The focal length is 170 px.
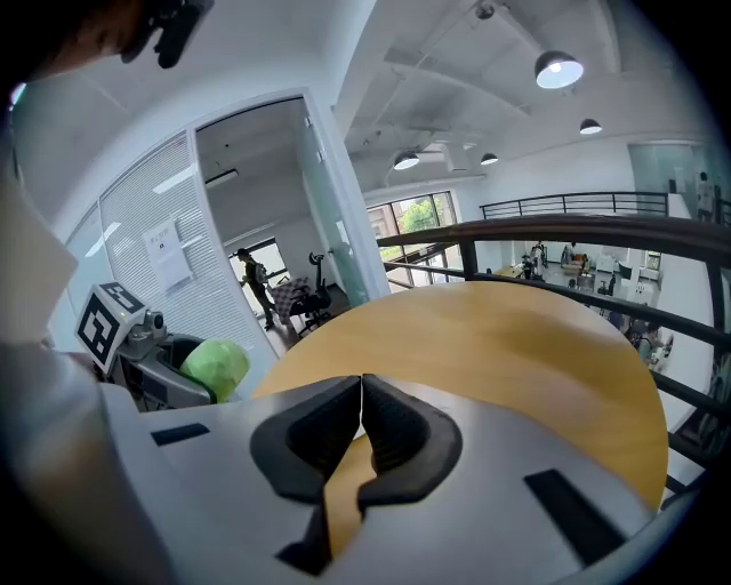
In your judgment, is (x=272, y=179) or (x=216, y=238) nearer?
(x=216, y=238)

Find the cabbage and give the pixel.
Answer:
(216, 368)

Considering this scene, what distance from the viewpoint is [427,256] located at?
204.66 inches

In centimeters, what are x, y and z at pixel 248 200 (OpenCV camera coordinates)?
(-253.7, -194.0, 307.9)

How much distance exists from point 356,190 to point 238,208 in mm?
3433

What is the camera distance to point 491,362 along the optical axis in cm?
29.5

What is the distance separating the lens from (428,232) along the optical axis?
2.886ft

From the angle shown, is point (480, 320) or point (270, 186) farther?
point (270, 186)

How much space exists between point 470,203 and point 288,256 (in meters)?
6.017

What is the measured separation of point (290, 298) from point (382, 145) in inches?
157.86

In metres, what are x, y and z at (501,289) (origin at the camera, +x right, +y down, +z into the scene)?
(0.489, 0.000, 0.520)

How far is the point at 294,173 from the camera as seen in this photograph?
3281 millimetres

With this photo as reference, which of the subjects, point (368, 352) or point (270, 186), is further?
point (270, 186)

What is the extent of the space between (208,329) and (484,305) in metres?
1.646

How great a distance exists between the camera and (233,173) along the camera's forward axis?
2.059 m

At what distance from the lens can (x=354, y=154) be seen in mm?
3456

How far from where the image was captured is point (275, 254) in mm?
3836

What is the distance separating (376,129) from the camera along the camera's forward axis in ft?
9.382
